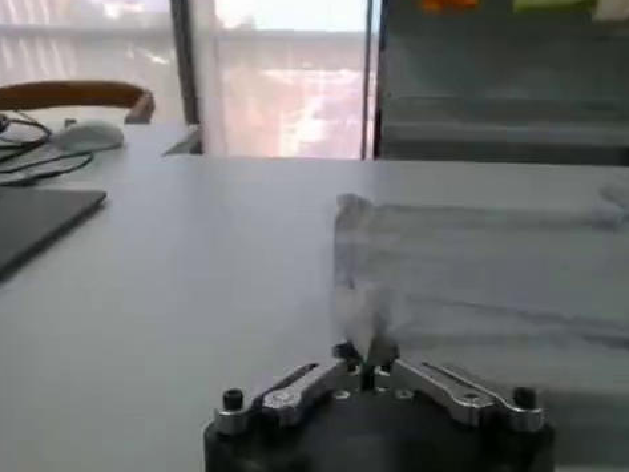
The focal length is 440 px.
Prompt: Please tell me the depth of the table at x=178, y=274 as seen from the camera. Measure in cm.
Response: I'd say 36.2 cm.

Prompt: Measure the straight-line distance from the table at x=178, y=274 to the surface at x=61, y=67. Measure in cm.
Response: They're about 184.4 cm apart.

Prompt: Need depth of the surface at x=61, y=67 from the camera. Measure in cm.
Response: Close to 181.0 cm.

